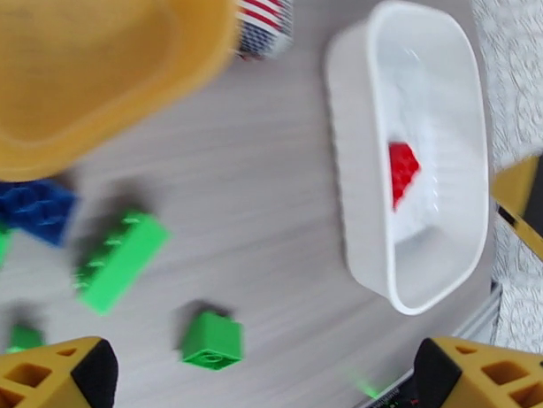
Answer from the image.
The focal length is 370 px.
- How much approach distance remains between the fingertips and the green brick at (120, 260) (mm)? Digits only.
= 94
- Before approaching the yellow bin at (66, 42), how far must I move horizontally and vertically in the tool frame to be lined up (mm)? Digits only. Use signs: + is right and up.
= [-113, 77]
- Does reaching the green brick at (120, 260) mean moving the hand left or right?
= left
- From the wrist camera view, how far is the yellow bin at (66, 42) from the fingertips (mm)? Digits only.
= 203
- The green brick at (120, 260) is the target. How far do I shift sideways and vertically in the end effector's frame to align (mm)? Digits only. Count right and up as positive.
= [-73, -36]
